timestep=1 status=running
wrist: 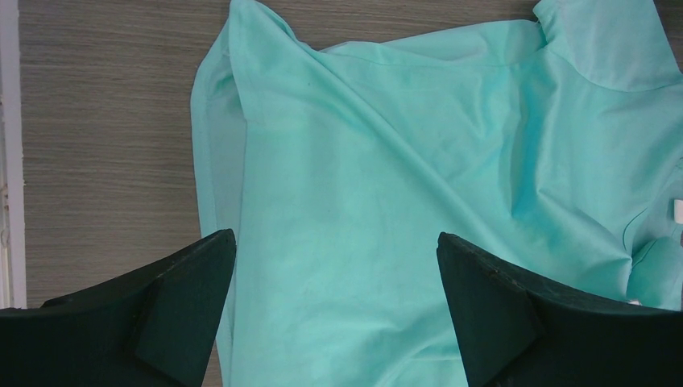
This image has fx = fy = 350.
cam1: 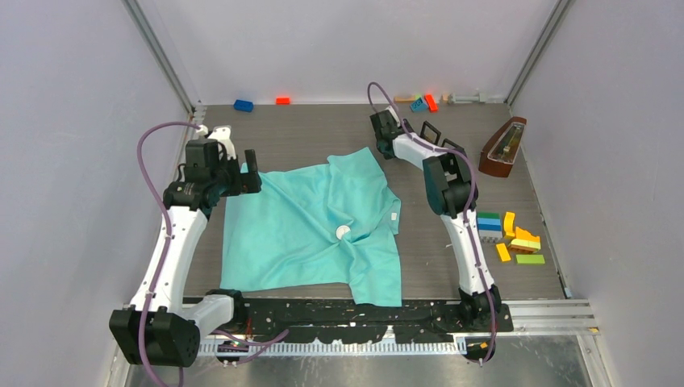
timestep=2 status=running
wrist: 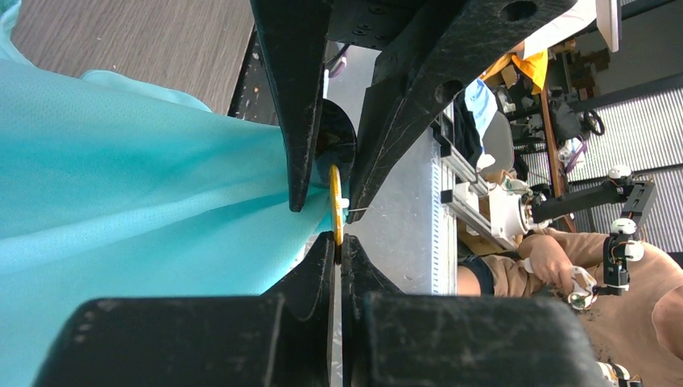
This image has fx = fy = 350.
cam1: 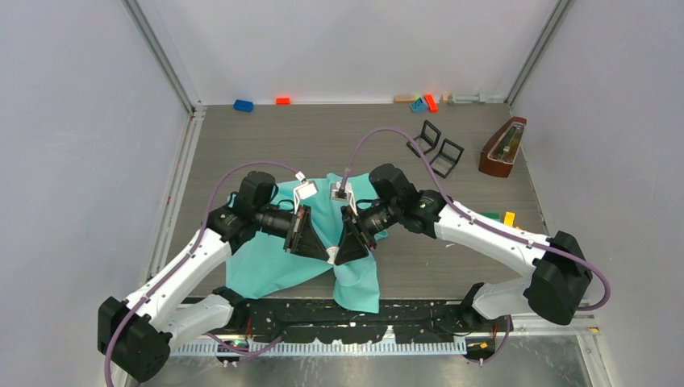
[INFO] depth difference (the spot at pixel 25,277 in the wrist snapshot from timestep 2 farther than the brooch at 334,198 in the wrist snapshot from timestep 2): 86 mm
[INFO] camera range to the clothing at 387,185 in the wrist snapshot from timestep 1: 343 mm
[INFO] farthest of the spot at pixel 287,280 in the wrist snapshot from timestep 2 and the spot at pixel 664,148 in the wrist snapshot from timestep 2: the spot at pixel 664,148 in the wrist snapshot from timestep 2
